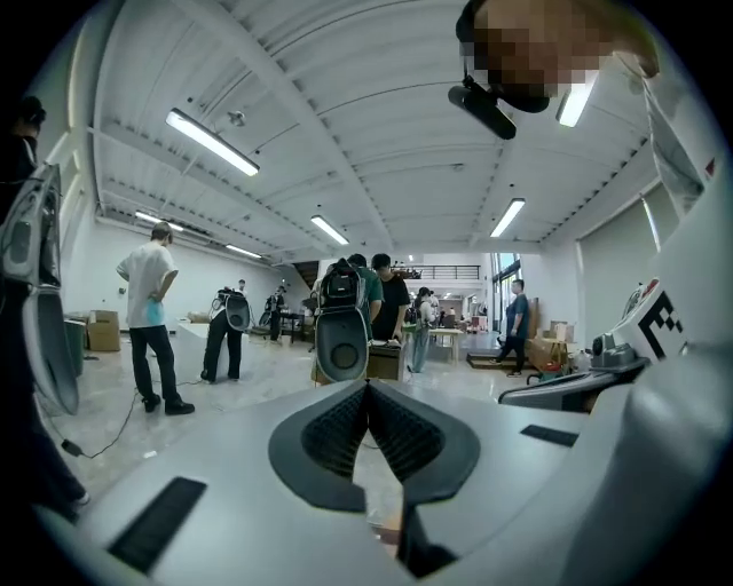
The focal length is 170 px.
How far is the point at (x=267, y=372) from the point at (x=402, y=168)?
[1] 17.6 feet [2] 26.5 feet [3] 11.7 feet [4] 7.8 feet
[3]
Say the depth of the point at (x=470, y=213).
[1] 9.1 feet [2] 5.0 feet [3] 16.3 feet [4] 29.4 feet
[1]
Estimate how far the point at (x=466, y=166) lies from the point at (x=422, y=373) in the physical scene.
[1] 23.0 feet [2] 48.7 feet [3] 103.3 feet [4] 10.8 feet
[4]
the point at (x=278, y=191) further than 3 feet from cam
[1] No [2] Yes
[2]
Quick one: the point at (x=267, y=372) or the point at (x=402, y=168), which is farther out from the camera?
[1] the point at (x=402, y=168) [2] the point at (x=267, y=372)
[2]
Looking at this photo, what's the depth of the point at (x=422, y=373)?
[1] 9.4 feet [2] 2.2 feet [3] 19.6 feet [4] 4.6 feet
[1]
Depth reading at the point at (x=518, y=343)?
[1] 33.0 feet [2] 7.7 feet [3] 3.7 feet [4] 15.9 feet
[2]
the depth at the point at (x=466, y=166)?
[1] 5.7 feet [2] 2.7 feet [3] 1.8 feet [4] 3.9 feet
[1]
